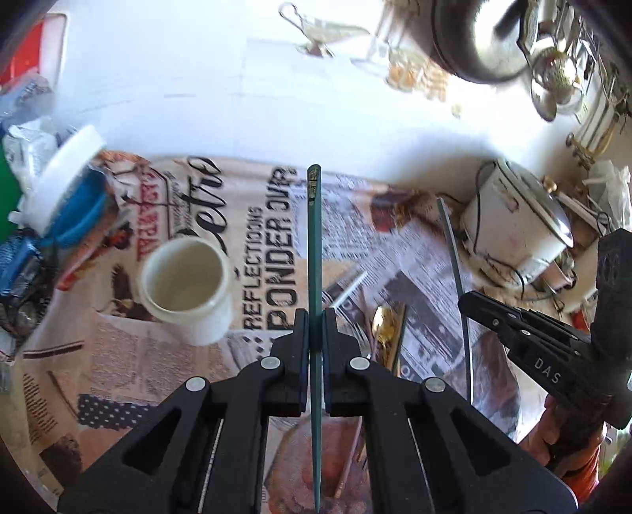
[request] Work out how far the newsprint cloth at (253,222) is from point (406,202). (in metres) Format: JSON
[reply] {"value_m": 0.324}
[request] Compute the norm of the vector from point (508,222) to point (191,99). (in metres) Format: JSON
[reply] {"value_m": 0.584}
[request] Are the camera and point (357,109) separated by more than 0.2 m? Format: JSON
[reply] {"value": true}
